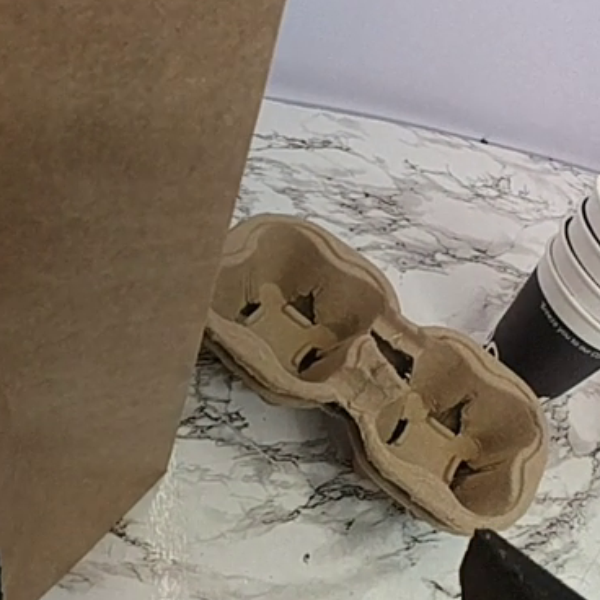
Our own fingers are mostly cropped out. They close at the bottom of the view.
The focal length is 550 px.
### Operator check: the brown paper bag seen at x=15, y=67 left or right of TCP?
Should be left.

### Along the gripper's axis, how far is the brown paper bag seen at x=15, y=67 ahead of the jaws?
0.02 m from the fingertips.

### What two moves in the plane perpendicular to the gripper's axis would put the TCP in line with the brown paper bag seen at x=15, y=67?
It's 0.03 m to the left and 0.09 m up in the gripper's frame.

